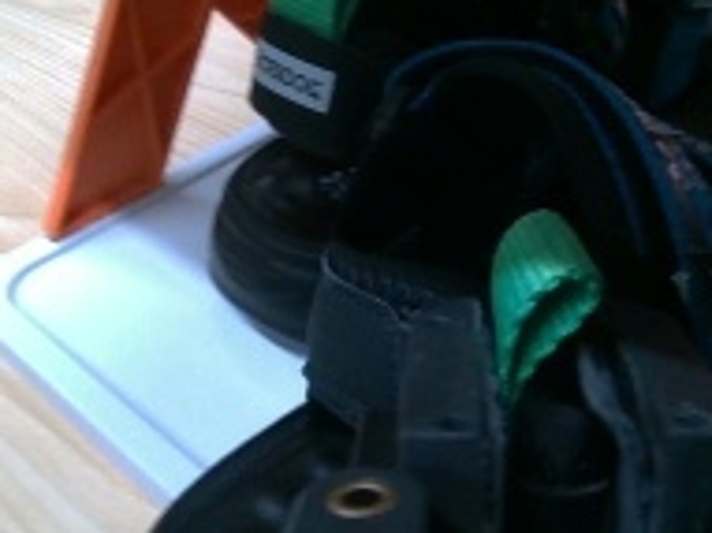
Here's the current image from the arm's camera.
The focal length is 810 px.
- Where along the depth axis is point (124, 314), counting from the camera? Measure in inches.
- Roughly 9.1 in
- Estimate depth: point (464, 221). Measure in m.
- Roughly 0.151 m
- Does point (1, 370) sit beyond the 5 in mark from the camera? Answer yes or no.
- Yes
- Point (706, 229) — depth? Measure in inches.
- Roughly 4.4 in
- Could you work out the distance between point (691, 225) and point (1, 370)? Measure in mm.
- Roughly 192 mm
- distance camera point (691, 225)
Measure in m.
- Roughly 0.109 m
